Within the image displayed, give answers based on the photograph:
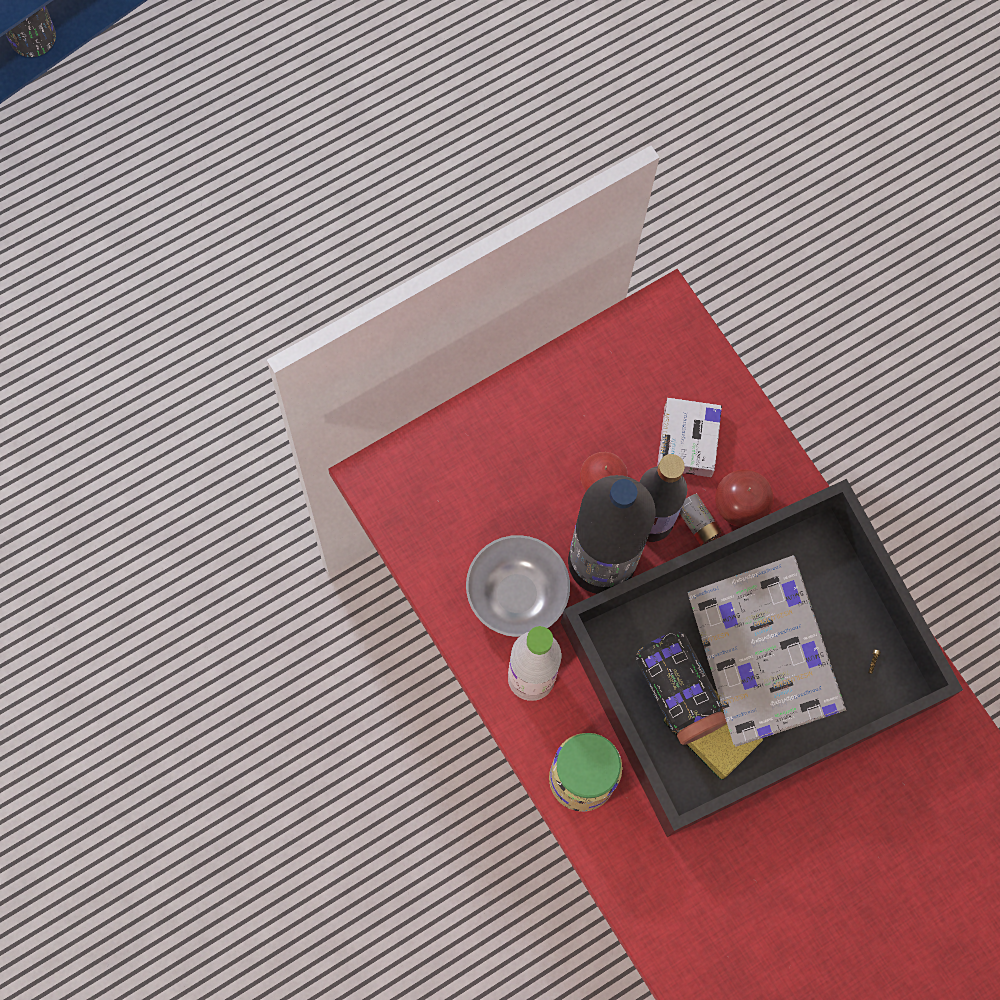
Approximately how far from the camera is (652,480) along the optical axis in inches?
85.32

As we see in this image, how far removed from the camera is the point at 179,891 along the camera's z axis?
3.025 m

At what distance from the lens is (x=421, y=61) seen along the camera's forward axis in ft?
11.427

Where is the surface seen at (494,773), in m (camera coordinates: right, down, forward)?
(-0.009, 0.472, 3.095)

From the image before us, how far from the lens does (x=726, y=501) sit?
2285 mm

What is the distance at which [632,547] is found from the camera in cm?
209.6

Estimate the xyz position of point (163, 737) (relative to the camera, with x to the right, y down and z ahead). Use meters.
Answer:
(-0.581, 0.410, 3.098)

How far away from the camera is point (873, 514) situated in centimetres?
324.5

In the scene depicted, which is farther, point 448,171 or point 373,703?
point 448,171

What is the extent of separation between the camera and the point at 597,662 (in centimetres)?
220.3

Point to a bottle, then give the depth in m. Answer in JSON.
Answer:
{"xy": [665, 494], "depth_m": 2.165}

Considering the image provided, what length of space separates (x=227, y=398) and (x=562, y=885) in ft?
3.475

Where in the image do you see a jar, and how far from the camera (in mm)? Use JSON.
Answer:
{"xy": [681, 687], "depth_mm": 2164}

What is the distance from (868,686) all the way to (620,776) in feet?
1.200

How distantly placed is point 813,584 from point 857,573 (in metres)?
0.060

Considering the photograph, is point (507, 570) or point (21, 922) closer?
point (507, 570)

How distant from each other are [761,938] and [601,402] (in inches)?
28.14

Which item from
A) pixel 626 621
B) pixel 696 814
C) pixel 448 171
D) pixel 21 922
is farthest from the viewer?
pixel 448 171

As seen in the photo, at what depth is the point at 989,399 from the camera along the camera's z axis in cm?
331.4
